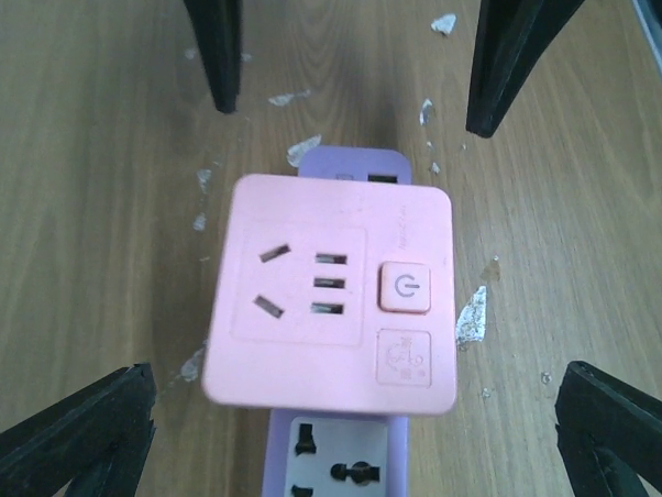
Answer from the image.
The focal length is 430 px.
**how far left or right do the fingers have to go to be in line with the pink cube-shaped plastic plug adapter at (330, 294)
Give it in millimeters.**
About 6mm left.

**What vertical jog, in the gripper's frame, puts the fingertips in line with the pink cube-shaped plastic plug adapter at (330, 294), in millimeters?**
You need 14mm up.

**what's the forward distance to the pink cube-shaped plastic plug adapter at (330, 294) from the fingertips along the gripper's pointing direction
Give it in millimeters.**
Around 18mm to go.

